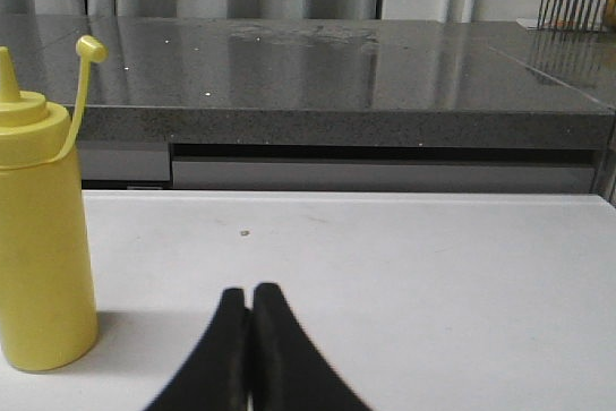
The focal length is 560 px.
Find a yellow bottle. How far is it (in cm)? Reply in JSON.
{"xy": [16, 140], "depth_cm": 29.9}
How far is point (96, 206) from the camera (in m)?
0.578
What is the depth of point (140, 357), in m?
0.376
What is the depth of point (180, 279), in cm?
46.2
